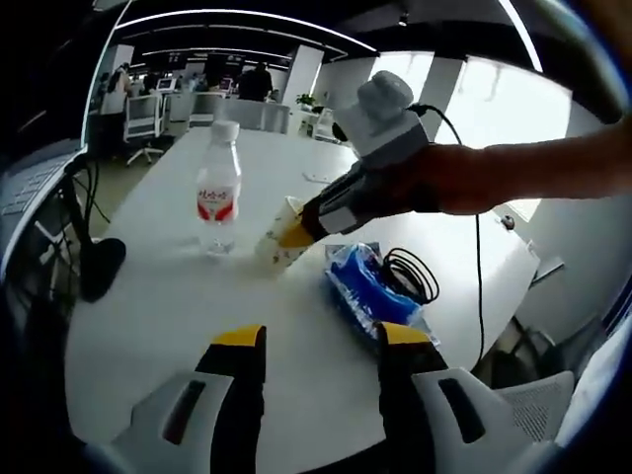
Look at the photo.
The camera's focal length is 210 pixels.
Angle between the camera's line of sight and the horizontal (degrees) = 36
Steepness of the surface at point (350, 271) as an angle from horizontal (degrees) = 30
